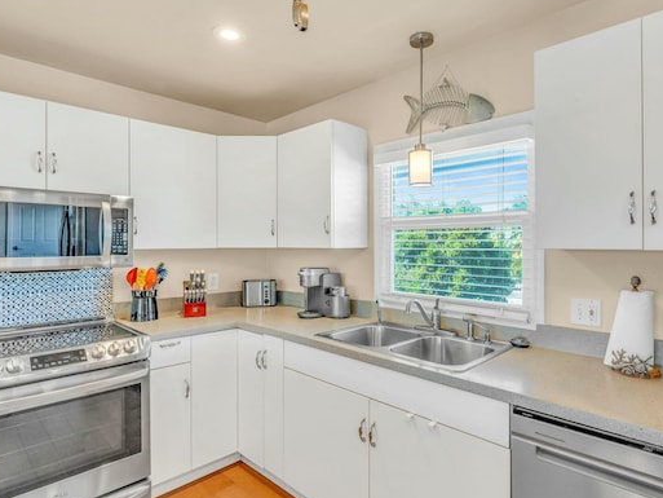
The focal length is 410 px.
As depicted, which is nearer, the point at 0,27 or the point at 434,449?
the point at 434,449

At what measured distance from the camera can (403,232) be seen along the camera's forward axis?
252 cm

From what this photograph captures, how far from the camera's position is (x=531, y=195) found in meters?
1.89

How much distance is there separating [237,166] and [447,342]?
6.05 feet

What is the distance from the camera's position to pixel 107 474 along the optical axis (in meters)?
2.06

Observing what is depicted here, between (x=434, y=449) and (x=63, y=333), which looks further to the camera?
(x=63, y=333)

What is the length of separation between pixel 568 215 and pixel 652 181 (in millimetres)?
281

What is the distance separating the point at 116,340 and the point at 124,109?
1.59 meters

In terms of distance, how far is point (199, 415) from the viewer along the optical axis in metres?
2.44

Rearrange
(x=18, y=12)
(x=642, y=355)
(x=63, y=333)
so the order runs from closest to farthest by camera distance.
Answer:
(x=642, y=355)
(x=18, y=12)
(x=63, y=333)

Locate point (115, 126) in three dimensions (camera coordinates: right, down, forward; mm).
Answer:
(-1245, -713, 2449)

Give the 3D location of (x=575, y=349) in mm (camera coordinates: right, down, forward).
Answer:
(1070, 441, 1724)

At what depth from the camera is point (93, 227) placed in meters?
2.29

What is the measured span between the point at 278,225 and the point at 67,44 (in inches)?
59.5

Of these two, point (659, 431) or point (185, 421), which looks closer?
point (659, 431)

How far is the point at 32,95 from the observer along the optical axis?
2476 millimetres

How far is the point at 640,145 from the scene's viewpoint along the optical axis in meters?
1.30

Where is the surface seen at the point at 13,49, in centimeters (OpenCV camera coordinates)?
(-171, -107, 231)

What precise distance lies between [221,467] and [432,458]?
1.58m

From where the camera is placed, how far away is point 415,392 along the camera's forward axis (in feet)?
5.34

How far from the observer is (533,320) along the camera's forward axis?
187 centimetres

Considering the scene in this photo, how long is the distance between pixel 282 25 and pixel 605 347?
2.05 metres

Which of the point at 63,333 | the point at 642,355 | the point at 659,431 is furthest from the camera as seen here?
the point at 63,333
